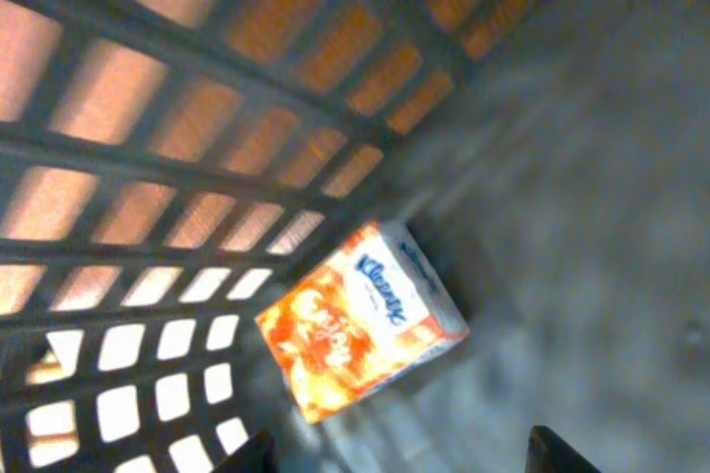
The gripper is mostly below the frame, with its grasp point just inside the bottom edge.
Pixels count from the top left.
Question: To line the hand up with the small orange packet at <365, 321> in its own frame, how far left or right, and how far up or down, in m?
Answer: left: 0.015; down: 0.025

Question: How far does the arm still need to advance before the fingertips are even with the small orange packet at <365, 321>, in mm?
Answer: 91

